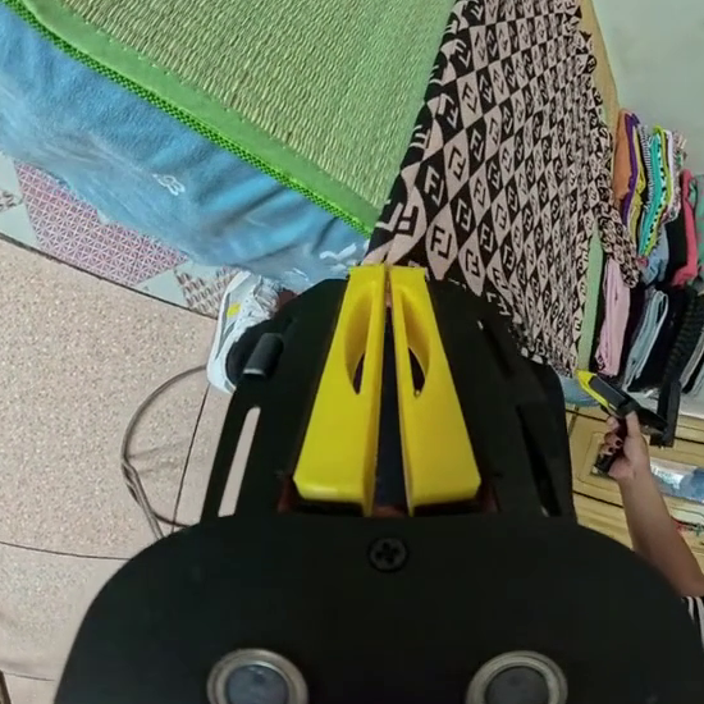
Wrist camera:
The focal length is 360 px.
- Give the 3D distance separating the surface at (650, 301) and the surface at (567, 12). (in inches)
= 42.7
- What's the distance to the surface at (191, 32) from the camera position (inches)?
= 4.5
- depth check: the surface at (567, 12) beyond the surface at (650, 301)? Yes or no?
= no
- Q: distance between the surface at (191, 319) and the surface at (191, 32) (inches)?
= 24.4
